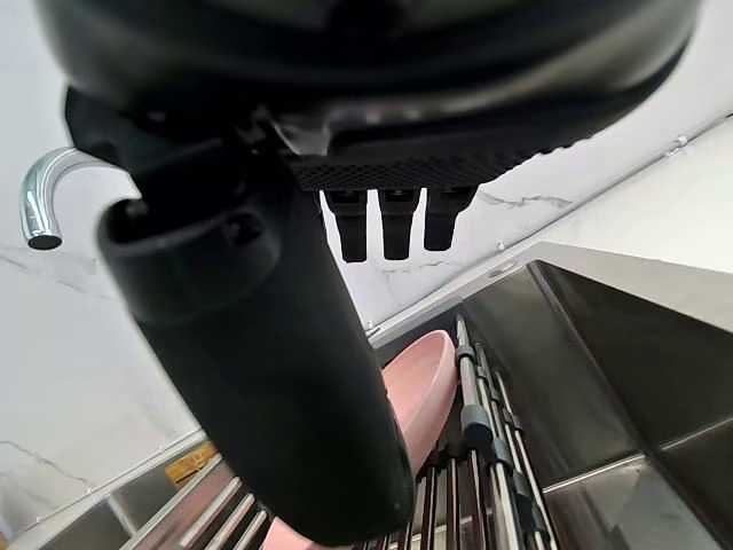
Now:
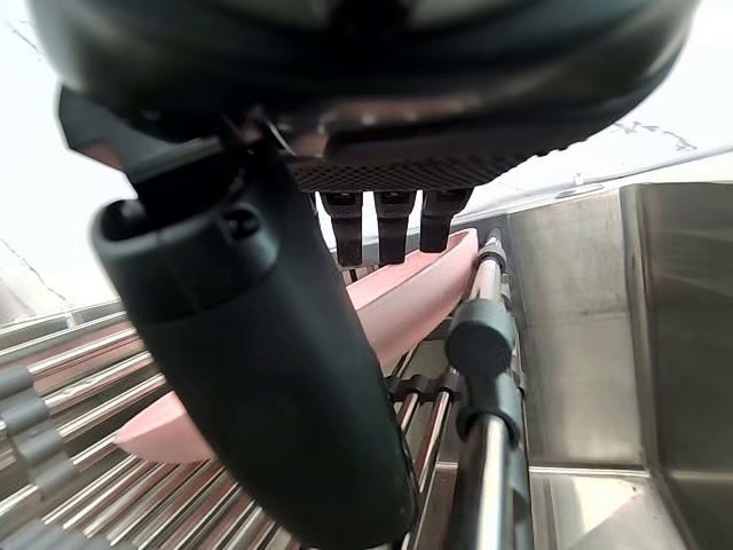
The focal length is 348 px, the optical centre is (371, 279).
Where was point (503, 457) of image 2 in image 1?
[522, 483]
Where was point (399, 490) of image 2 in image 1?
on the gripper
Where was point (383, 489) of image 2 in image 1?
on the gripper
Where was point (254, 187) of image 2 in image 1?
on the gripper
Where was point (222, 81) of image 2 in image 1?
on the gripper
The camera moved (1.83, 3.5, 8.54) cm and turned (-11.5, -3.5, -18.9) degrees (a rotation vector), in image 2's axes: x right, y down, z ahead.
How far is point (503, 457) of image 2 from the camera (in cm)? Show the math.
Match in image 1: (522, 483)
Lens distortion: small
With the camera's turn undone = (522, 483) rotated by (11.5, 3.5, 18.9) degrees = (473, 439)
Parallax in x = 473 - 503 = -30 px
Pixels from centre = 473 - 371 = 102 px
Depth = (focal length * move right - pixels from centre * move ahead) / parallax = (348 * 1.83 - 102 * 8.54) / (-30) = (636.84 - 871.08) / (-30) = -234.24 / (-30) = 7.8 cm
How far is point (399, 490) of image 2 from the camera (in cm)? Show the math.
Match in image 1: it moves with the camera, so can't triangulate
Depth: about 7.2 cm
